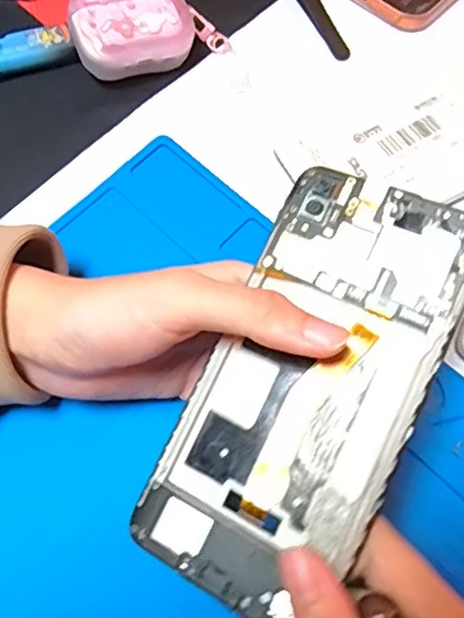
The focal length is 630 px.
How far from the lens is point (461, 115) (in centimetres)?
33.3

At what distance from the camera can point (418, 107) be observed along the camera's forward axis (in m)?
0.335

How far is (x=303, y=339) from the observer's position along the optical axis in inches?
7.93

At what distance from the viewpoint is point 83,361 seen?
0.742 feet

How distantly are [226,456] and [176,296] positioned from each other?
0.194 ft

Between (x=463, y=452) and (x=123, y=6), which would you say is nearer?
(x=463, y=452)

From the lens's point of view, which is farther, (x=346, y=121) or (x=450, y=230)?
(x=346, y=121)

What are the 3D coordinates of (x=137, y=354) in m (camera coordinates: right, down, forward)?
(-0.033, 0.016, 0.221)

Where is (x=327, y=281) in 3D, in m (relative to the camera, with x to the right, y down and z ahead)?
(0.034, -0.010, 0.226)

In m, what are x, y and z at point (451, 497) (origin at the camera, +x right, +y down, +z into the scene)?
(0.089, 0.076, 0.273)

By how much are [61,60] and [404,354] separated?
0.838 feet

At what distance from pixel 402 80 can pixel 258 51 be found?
0.271 feet

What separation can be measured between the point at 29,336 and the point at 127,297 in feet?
0.140

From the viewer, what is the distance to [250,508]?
0.217 meters

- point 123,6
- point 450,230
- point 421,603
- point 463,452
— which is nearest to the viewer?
point 421,603

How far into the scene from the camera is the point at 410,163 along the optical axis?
0.322m

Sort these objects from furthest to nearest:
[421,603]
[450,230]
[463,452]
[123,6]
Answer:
[123,6]
[463,452]
[450,230]
[421,603]

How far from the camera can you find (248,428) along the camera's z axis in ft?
0.736

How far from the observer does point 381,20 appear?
365mm

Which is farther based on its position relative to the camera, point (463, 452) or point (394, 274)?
point (463, 452)

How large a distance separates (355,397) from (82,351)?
0.315 ft

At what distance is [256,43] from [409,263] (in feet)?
0.661

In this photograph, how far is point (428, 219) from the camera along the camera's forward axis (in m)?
0.222
